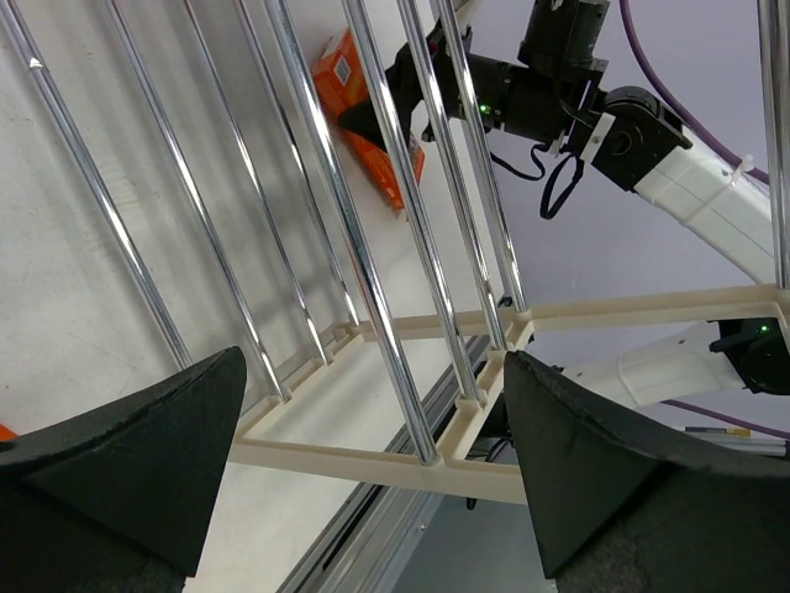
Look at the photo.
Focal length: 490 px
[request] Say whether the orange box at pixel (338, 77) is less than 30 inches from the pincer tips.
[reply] yes
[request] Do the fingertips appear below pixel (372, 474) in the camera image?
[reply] no
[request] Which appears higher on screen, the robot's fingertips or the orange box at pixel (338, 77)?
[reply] the orange box at pixel (338, 77)
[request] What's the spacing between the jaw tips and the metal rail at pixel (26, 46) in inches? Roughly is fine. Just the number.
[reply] 11
